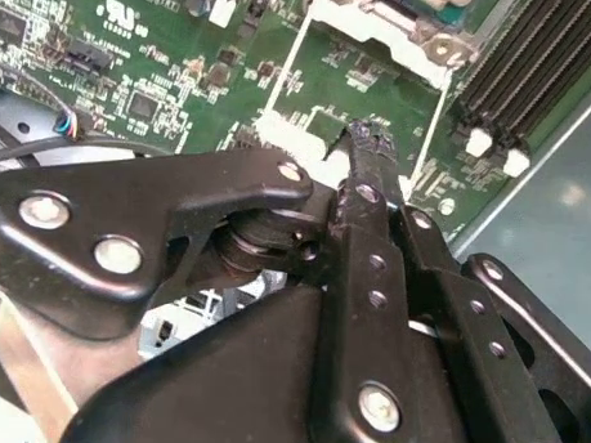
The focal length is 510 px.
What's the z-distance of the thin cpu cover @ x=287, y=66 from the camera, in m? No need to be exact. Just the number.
0.20

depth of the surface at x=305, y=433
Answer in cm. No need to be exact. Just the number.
6

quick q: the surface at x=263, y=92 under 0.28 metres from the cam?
Yep

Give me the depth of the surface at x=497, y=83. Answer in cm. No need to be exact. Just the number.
20

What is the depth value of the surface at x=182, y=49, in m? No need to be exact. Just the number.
0.21

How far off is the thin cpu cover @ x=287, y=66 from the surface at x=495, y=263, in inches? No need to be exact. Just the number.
5

